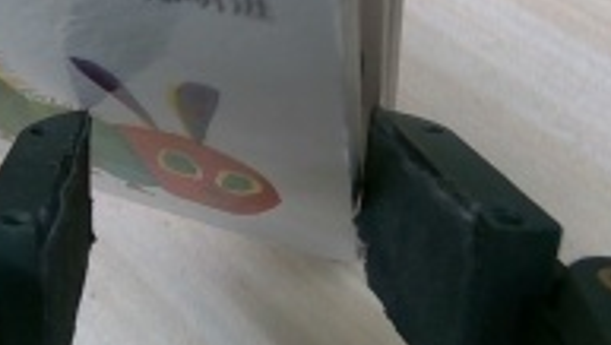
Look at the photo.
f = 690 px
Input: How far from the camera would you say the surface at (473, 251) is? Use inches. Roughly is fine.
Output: approximately 3 inches
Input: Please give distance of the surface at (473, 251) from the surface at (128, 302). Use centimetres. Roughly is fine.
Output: approximately 10 centimetres
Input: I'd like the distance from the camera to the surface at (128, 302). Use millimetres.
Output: approximately 155 millimetres
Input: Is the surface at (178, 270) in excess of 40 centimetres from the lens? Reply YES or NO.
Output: NO
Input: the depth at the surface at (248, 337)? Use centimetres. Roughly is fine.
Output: approximately 15 centimetres
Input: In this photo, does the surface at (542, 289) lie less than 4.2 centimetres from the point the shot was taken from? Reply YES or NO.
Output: NO
